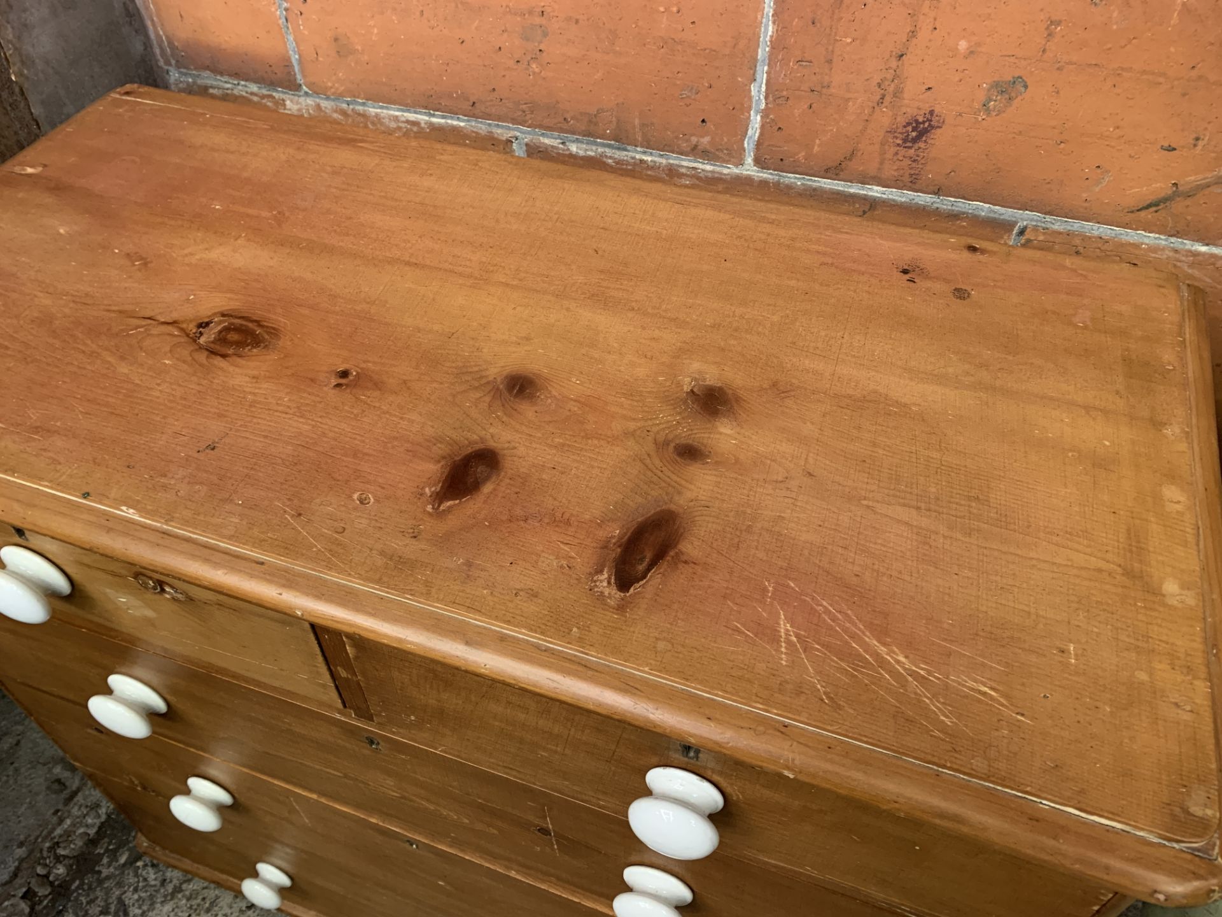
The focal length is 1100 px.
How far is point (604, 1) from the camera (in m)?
0.86
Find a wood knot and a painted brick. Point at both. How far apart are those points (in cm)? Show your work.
Wood knot: pixel (235, 335), depth ≈ 74.5 cm
Painted brick: pixel (790, 193), depth ≈ 92.7 cm
Difference across the image ≈ 42.7 cm
Depth difference = 92.7 - 74.5 = 18.2 cm
Distance = √(difference across the image² + depth difference²) = √(42.7² + 18.2²) = 46.4 cm
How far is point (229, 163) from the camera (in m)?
0.88
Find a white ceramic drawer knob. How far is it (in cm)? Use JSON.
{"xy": [677, 814], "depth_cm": 62.6}
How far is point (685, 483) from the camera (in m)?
0.66
